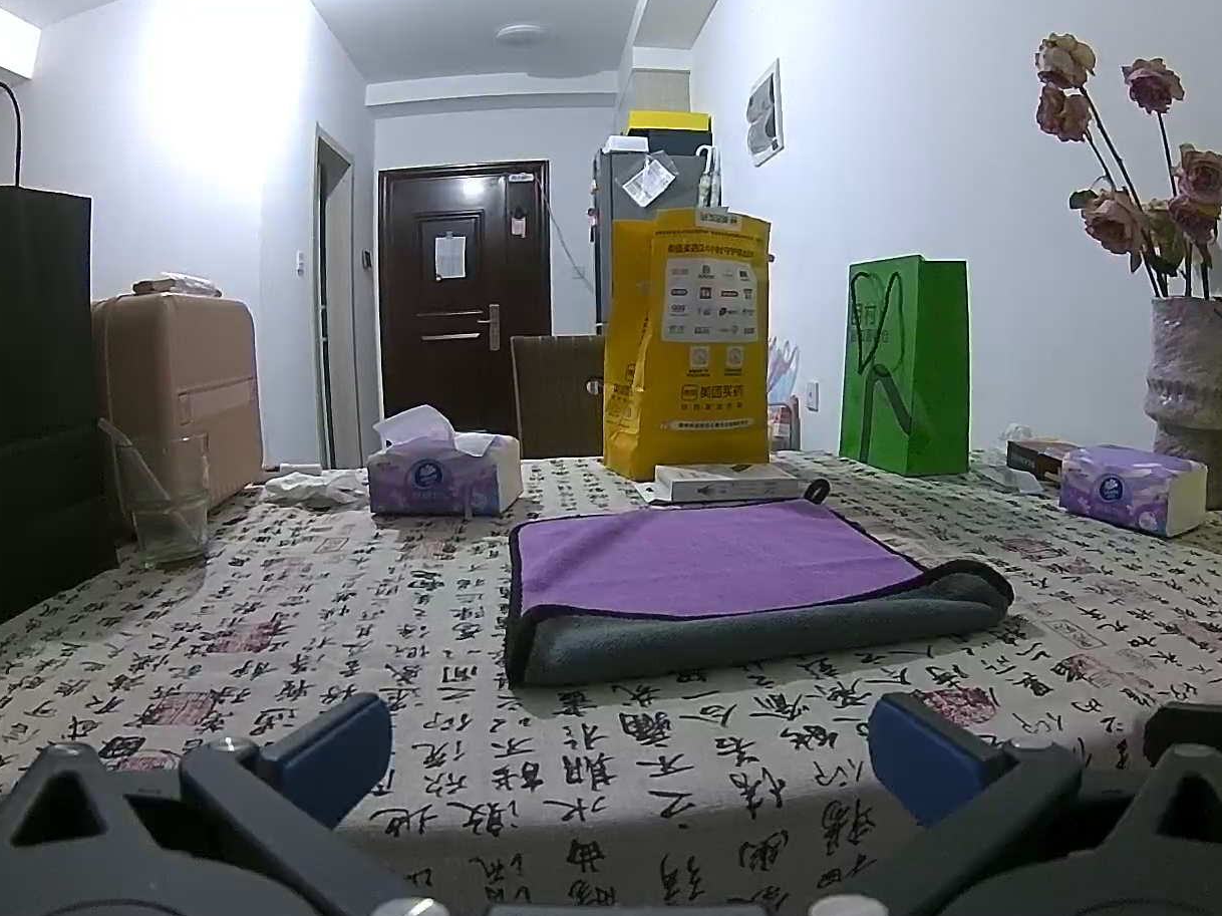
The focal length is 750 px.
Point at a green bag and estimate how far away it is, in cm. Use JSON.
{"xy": [906, 369], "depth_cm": 85.0}
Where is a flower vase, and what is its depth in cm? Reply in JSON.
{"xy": [1190, 400], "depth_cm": 65.9}
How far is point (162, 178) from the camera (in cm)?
245.5
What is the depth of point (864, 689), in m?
0.34
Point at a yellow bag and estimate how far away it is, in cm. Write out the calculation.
Pixel: (683, 387)
Opposite edges: (605, 343), (767, 344)
Apparent span = sqrt((767 - 605)^2 + (344 - 343)^2) = 162 px
True span ≈ 19.2 cm
Depth = focal length * true span / apparent span = 750 * 19.2 / 162 = 88.9 cm
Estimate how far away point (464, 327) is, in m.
4.76
